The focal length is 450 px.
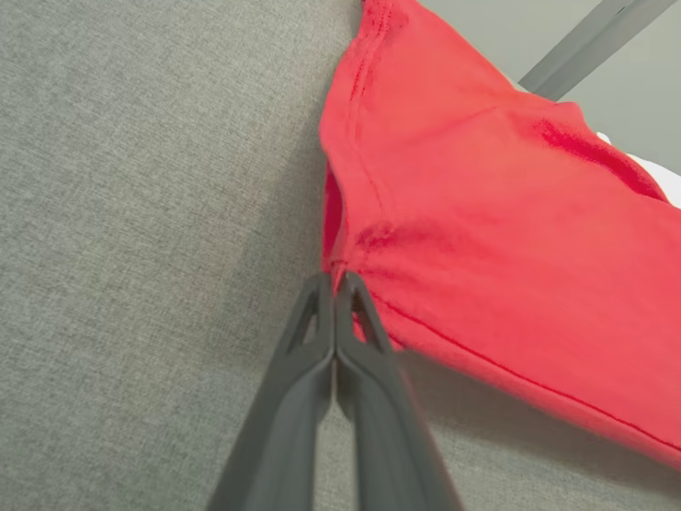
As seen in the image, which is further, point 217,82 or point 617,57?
point 617,57

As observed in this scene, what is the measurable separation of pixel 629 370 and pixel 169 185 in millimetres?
239

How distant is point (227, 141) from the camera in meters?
0.194

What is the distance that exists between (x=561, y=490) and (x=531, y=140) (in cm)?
19.6

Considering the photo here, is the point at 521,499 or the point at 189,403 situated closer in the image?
the point at 189,403

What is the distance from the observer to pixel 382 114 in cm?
23.8

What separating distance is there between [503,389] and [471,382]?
0.018 m

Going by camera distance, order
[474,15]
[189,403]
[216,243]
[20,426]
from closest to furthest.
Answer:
[20,426], [189,403], [216,243], [474,15]

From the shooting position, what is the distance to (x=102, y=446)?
0.129 m

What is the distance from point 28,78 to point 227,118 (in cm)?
7.8

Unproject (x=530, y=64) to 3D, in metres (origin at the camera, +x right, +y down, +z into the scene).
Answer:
(0.280, -0.281, 0.670)

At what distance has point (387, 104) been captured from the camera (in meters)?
0.244

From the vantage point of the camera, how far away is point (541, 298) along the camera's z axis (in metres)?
0.222

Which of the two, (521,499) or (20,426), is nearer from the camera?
(20,426)

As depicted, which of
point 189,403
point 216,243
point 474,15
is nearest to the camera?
point 189,403

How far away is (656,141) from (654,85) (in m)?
0.102

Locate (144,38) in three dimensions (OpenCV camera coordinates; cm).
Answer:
(-8.9, -10.0, 20.0)

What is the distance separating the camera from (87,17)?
0.191m

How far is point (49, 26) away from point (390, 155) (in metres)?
0.159

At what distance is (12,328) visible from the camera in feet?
0.423

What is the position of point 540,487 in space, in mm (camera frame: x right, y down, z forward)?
(87, 101, 194)

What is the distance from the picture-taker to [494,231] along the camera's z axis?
225 mm

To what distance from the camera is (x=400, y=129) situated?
236mm
